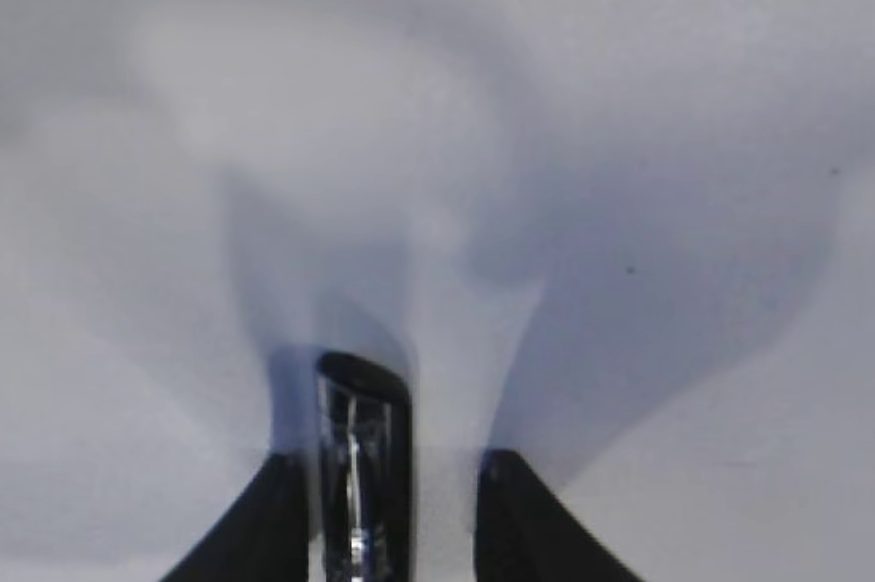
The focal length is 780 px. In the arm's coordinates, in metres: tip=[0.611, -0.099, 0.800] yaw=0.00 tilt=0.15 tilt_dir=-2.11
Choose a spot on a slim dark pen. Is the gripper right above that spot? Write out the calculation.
Slim dark pen: pixel (365, 409)
Where the gripper would land: (387, 475)
Error right in the picture: about -0.002 m
Error up in the picture: about 0.018 m
Picture right, in the arm's axes = (cos(yaw), sin(yaw)) = (cos(0.00), sin(0.00)) = (1.000, 0.000)
Picture up, in the arm's axes = (-sin(yaw), cos(yaw)) = (0.000, 1.000)
Move = error right * picture right + error up * picture up = -0.002 * (1.000, 0.000) + 0.018 * (0.000, 1.000) = (-0.002, 0.018) m
New position = tip + move = (0.611, -0.099) + (-0.002, 0.018) = (0.609, -0.081) m
Distance to move = sqrt((-0.002)^2 + 0.018^2) = 0.018 m
Lined up (within 0.02 m)? 0.018 < 0.02, so yes
